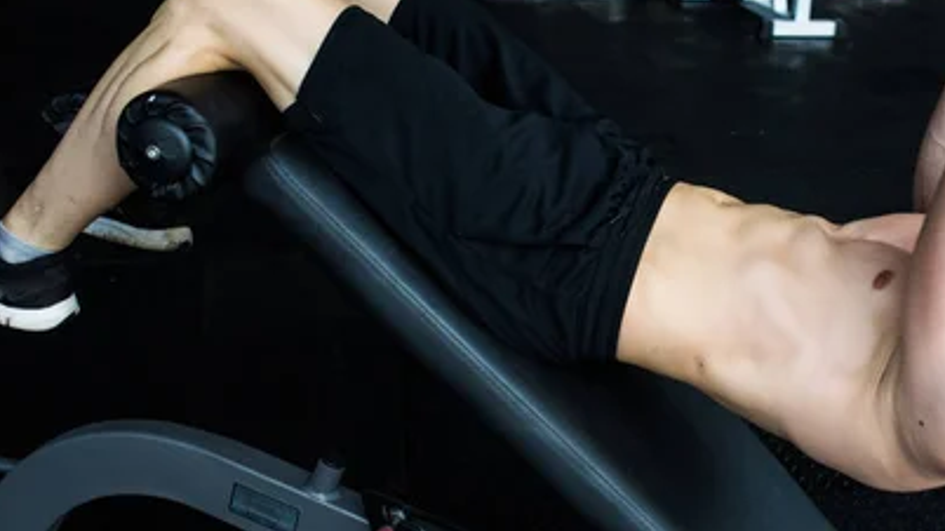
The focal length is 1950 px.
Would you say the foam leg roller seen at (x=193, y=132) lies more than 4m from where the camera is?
no
